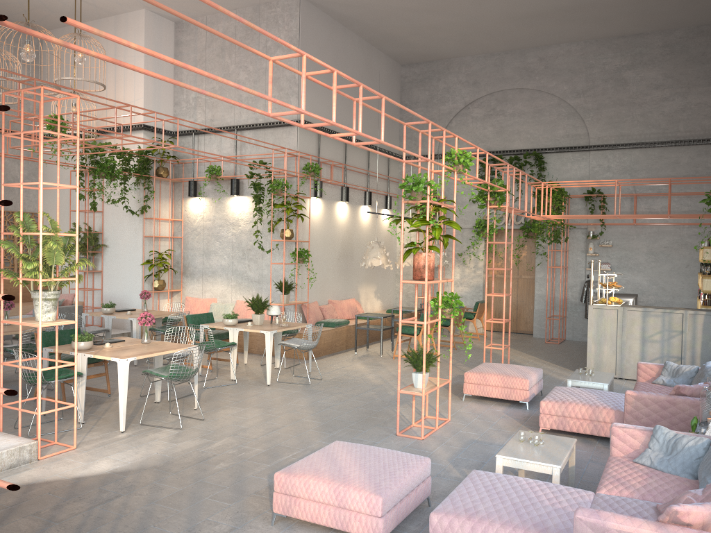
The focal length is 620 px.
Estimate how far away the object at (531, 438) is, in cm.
535.7
